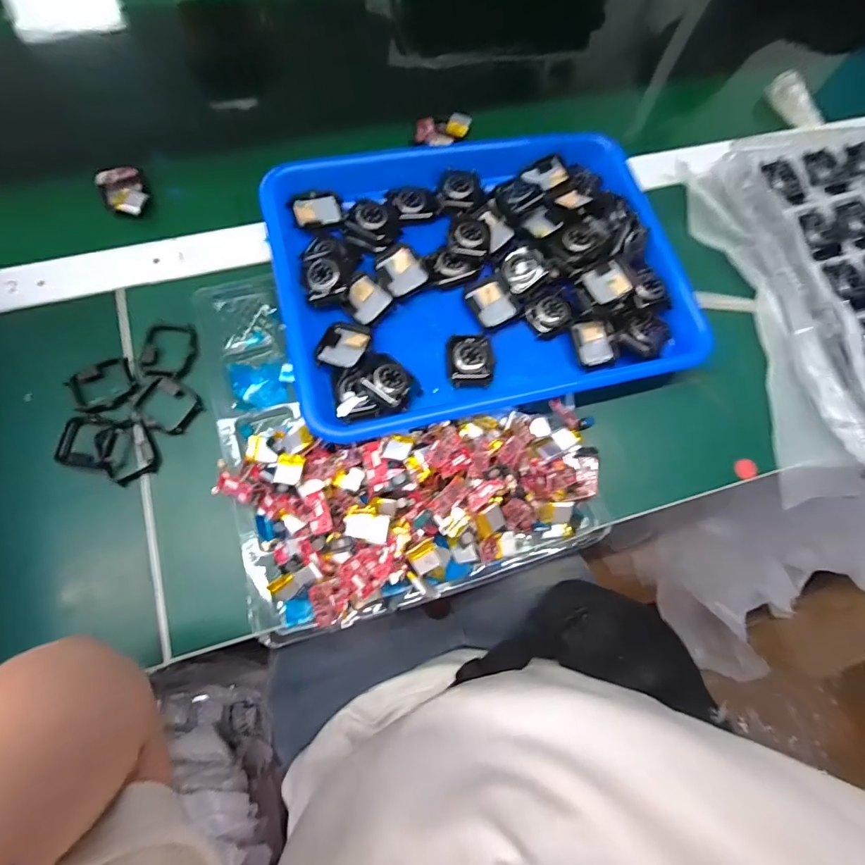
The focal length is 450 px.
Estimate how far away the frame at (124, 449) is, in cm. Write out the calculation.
Endpoints: (117, 425), (138, 479)
Real span ≈ 4.3 cm
Span in pixels = √((138 - 117)² + (479 - 425)²) = 58 px
Depth = focal length × real span / span in pixels = 450 × 4.3 / 58 = 33.4 cm
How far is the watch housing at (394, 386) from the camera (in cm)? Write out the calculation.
Endpoints: (366, 363), (415, 397)
Real span ≈ 4.4 cm
Span in pixels = √((415 - 366)² + (397 - 363)²) = 60 px
Depth = focal length × real span / span in pixels = 450 × 4.4 / 60 = 33.0 cm
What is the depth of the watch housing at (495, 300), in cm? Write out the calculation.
Endpoints: (477, 283), (505, 325)
Real span ≈ 4.2 cm
Span in pixels = √((505 - 477)² + (325 - 283)²) = 50 px
Depth = focal length × real span / span in pixels = 450 × 4.2 / 50 = 37.8 cm
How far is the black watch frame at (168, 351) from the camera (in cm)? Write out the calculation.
Endpoints: (140, 353), (198, 352)
Real span ≈ 4.6 cm
Span in pixels = √((198 - 140)² + (353 - 352)²) = 58 px
Depth = focal length × real span / span in pixels = 450 × 4.6 / 58 = 35.7 cm
